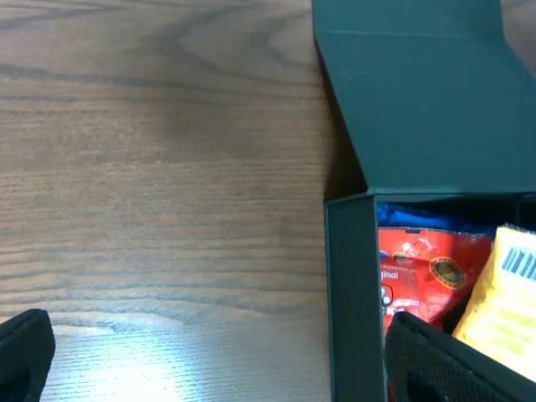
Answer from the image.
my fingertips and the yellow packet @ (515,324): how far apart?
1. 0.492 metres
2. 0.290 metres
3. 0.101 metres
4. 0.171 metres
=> 2
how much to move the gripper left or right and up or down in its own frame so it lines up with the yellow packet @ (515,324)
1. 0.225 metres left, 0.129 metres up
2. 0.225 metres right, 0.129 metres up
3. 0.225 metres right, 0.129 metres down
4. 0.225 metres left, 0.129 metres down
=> 3
